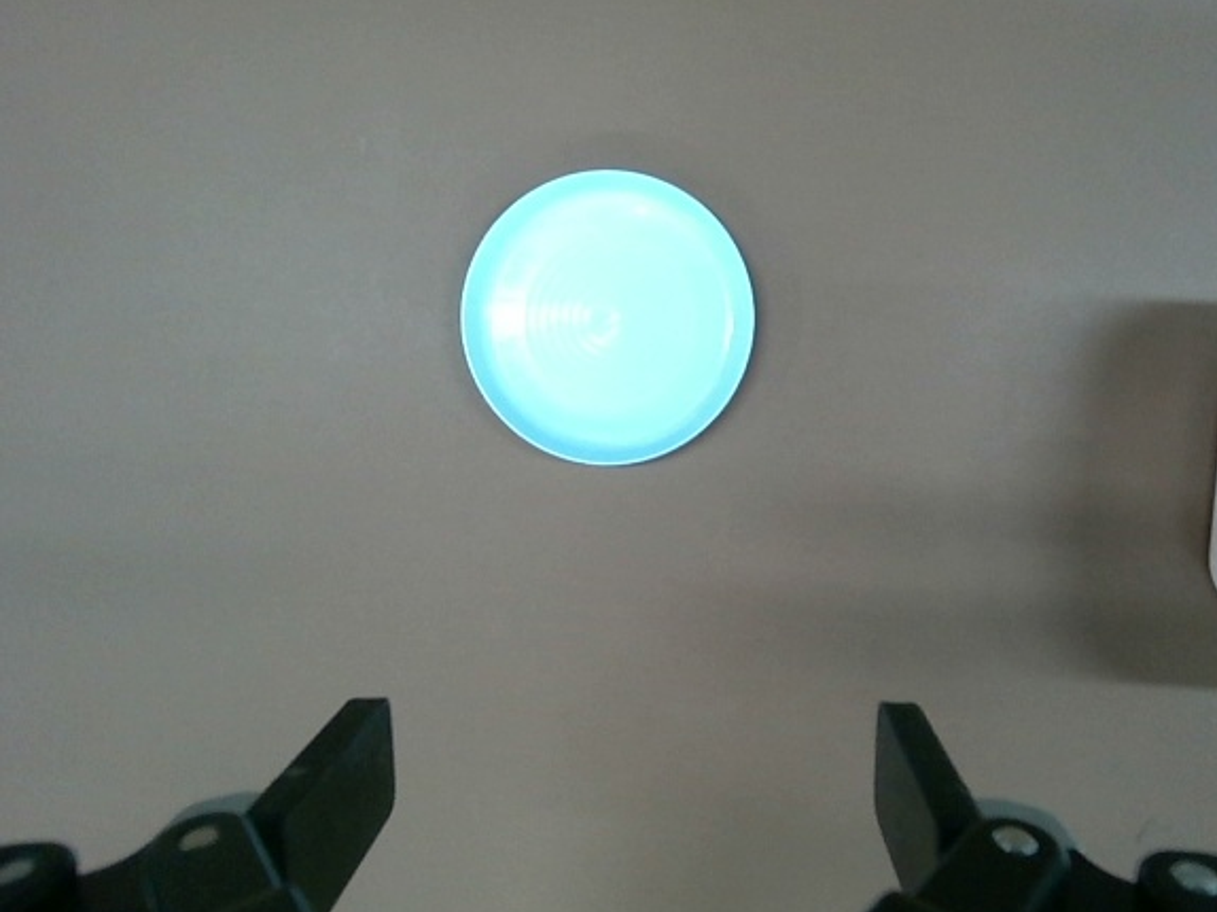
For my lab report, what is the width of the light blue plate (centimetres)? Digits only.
18.6
